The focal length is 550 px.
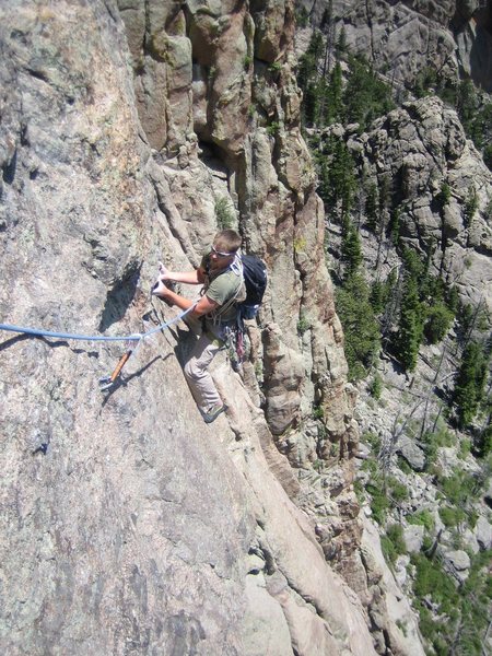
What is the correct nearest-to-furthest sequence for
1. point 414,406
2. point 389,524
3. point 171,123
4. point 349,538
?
point 171,123
point 349,538
point 389,524
point 414,406

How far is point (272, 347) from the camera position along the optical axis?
1360 cm

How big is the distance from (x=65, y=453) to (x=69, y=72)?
3138 millimetres

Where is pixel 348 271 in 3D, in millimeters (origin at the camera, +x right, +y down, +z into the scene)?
(9849, -5425, 52656)

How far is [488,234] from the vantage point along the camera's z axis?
195 ft

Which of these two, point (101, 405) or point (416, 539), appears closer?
point (101, 405)

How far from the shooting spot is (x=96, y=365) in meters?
4.84

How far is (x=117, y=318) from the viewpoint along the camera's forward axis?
522cm

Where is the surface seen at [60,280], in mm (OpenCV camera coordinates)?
(-1521, -390, 4484)

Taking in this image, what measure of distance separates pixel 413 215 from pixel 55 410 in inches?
2393

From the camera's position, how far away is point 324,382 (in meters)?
16.0

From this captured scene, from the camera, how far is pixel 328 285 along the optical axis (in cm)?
1625

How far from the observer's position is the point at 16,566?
3.74 m

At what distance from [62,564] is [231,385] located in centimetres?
434

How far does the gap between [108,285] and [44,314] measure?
2.64 feet

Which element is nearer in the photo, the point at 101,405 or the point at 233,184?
the point at 101,405

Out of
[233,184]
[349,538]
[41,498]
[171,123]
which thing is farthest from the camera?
[349,538]

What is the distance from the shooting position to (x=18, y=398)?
393 cm

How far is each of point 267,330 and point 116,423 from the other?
8647mm

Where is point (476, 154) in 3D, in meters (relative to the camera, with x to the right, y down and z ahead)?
(27.03, -20.35, 64.19)

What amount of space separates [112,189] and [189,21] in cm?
669

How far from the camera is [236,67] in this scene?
36.7 ft

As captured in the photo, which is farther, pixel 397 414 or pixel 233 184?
pixel 397 414
